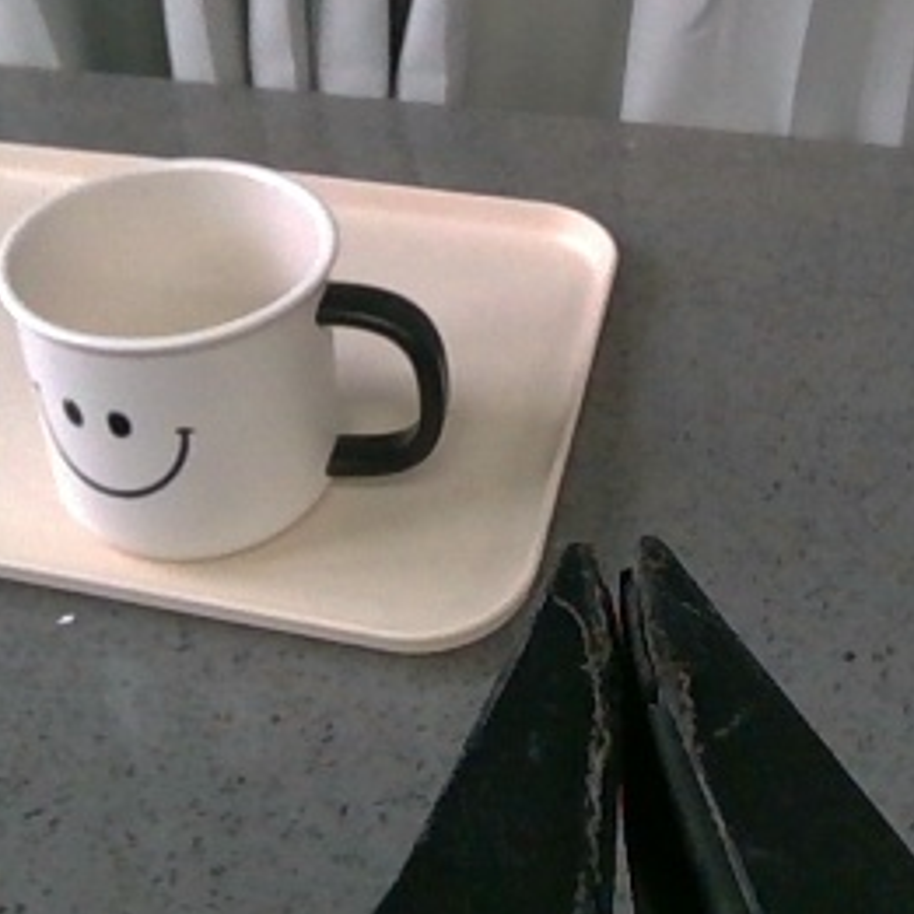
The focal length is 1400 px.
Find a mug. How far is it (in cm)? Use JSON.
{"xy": [169, 295], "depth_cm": 44.6}
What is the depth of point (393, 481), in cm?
44.1
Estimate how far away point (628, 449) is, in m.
0.456
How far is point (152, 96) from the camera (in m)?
0.665
